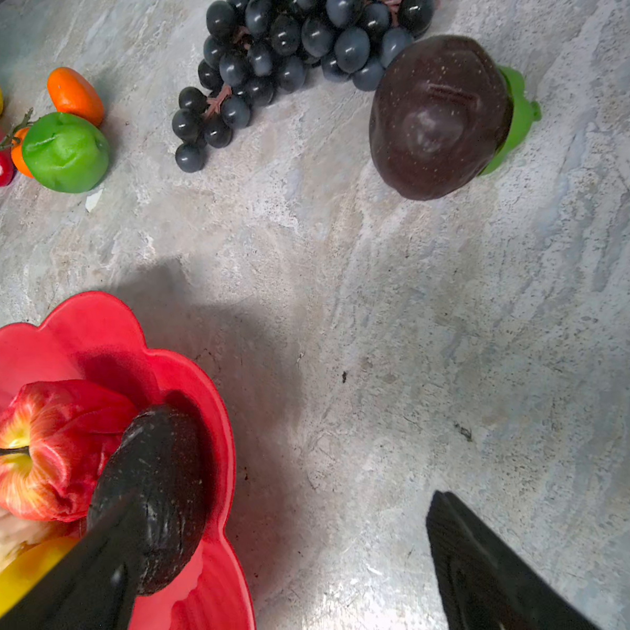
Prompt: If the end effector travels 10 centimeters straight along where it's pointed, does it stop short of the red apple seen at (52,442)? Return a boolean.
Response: false

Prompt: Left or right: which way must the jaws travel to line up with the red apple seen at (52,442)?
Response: left

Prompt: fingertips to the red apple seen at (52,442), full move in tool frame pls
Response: left: 10.8 centimeters, down: 4.0 centimeters and forward: 6.2 centimeters

